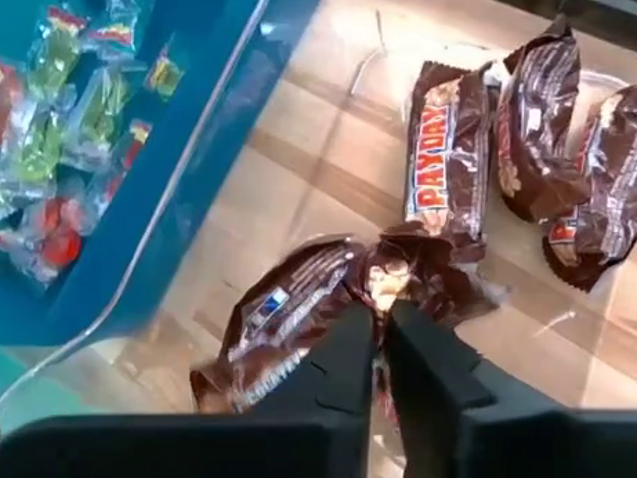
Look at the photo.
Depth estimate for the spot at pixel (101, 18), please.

Approximately 11.2 inches.

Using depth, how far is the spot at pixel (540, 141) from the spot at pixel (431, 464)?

Approximately 5.9 inches.

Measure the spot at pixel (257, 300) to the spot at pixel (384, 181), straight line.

Approximately 3.7 inches.

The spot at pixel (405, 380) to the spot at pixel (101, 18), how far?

Approximately 11.7 inches.

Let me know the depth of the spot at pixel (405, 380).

Approximately 3.3 inches.

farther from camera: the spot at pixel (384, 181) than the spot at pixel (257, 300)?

Yep.

